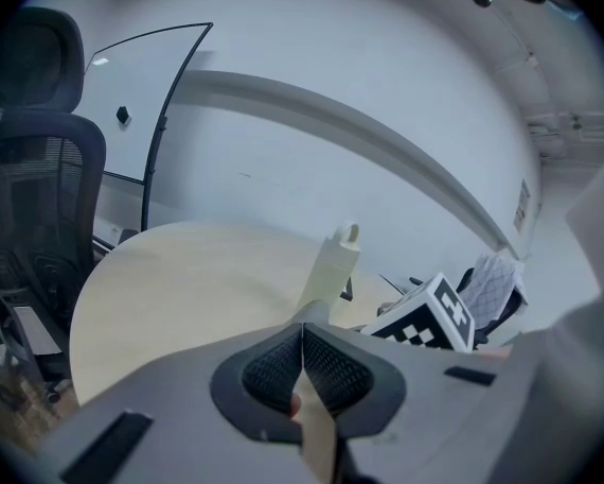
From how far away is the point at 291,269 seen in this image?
0.509 meters

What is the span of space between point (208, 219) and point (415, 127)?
1.333 m

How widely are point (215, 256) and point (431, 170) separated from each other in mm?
1286

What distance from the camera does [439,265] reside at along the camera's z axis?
108.3 cm

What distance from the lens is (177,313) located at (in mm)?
204

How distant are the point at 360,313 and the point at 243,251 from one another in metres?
0.401

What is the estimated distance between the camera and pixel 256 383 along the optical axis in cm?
5.8

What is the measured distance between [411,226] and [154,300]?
128.0 centimetres

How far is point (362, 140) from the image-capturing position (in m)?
0.809

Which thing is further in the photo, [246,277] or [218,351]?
[246,277]

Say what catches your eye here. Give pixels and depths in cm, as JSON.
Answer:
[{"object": "slim bottle", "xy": [332, 270], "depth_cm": 22.6}]

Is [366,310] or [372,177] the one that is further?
[372,177]

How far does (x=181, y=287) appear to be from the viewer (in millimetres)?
259

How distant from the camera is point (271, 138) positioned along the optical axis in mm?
798

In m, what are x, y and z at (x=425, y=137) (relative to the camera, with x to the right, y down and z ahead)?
(0.696, -0.587, 0.674)

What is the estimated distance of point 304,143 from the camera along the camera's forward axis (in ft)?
2.670

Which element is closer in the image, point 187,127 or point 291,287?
point 291,287

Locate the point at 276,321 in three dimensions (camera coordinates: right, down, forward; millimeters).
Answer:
(-48, 148, 278)
